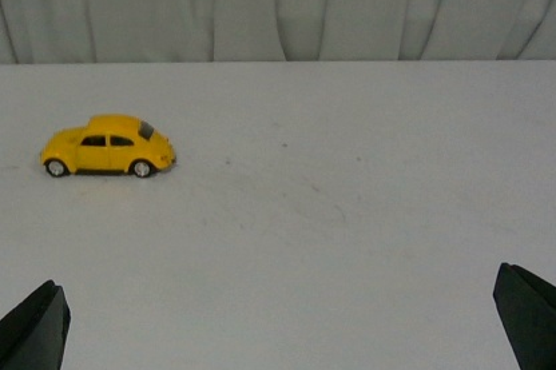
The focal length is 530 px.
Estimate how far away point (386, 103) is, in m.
0.651
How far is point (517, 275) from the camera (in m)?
0.094
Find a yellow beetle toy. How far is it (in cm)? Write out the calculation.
Pixel: (108, 150)
Edge pixels: (46, 146), (171, 146)
Apparent size = 171 - 46 = 125 px
Real size ≈ 11.0 cm
Depth = focal length * real size / apparent size = 530 * 11.0 / 125 = 46.6 cm
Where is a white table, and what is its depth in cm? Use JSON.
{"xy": [348, 241], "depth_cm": 44.5}
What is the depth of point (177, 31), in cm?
66.4
